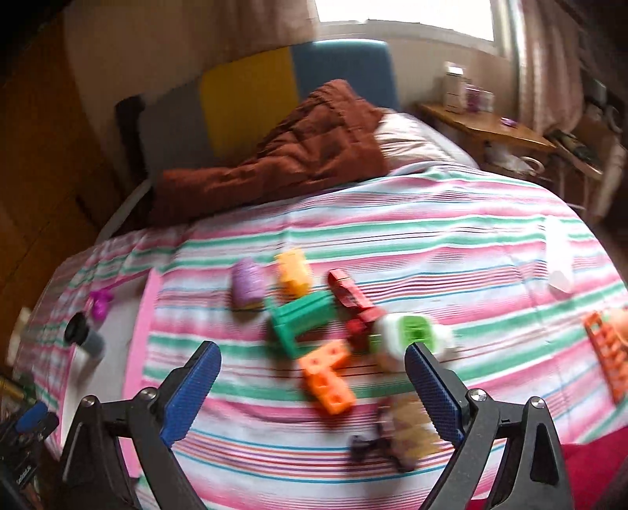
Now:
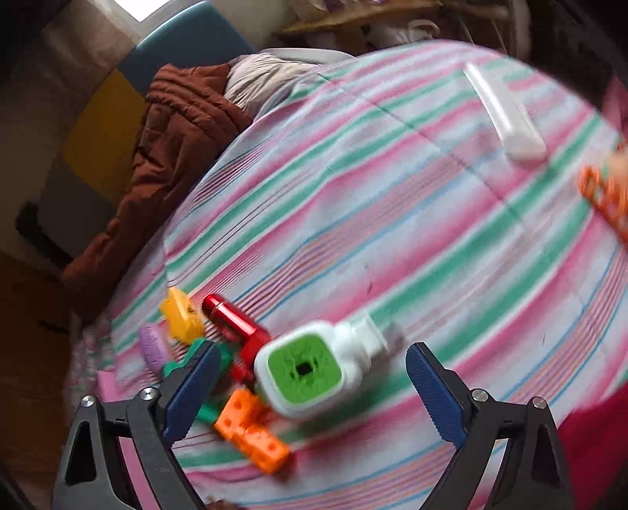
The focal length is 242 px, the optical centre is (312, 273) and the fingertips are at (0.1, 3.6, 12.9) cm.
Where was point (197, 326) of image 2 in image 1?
[308, 286]
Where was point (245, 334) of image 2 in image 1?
[363, 306]
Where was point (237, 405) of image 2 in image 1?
[331, 351]
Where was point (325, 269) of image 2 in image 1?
[424, 295]
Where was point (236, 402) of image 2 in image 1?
[331, 349]
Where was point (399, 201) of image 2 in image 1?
[478, 279]
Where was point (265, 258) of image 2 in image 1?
[383, 269]
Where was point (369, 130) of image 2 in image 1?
[474, 229]
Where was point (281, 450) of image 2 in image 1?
[342, 403]
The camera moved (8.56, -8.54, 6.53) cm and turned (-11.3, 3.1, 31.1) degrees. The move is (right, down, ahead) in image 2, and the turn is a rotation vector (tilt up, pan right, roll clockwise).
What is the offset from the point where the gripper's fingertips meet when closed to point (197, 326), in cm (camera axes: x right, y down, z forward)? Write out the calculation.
Match in image 1: (308, 286)
Lens distortion: too large to triangulate
Estimated depth ~ 20.8 cm
Right of the camera ~ -10.9 cm
Down from the camera ~ 5.0 cm
From the fingertips = (right, down, depth) - fingertips = (-10.9, 5.0, 20.8) - (0.1, 3.6, 12.9) = (-11.0, 1.4, 7.9) cm
Would closing now pinch that exact spot? no
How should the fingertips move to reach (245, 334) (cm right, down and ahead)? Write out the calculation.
Match in image 1: (363, 306)
Lens distortion: small
Without the rotation = (363, 306) rotated by (11.3, -3.1, -31.1) degrees = (347, 233)
Shift in x = 347 - 245 = 102 px
Pixels from centre = 347 - 312 = 35 px
Depth = (focal length * move right - pixels from centre * move ahead) / shift = (242 * 8.56 - 35 * 6.53) / 102 = (2071.52 - 228.55) / 102 = 1842.97 / 102 = 18.1 cm
Right of the camera ~ -5.3 cm
Down from the camera ~ 4.7 cm
From the fingertips = (right, down, depth) - fingertips = (-5.3, 4.7, 18.1) - (0.1, 3.6, 12.9) = (-5.4, 1.1, 5.2) cm
Would closing now pinch that exact spot? no
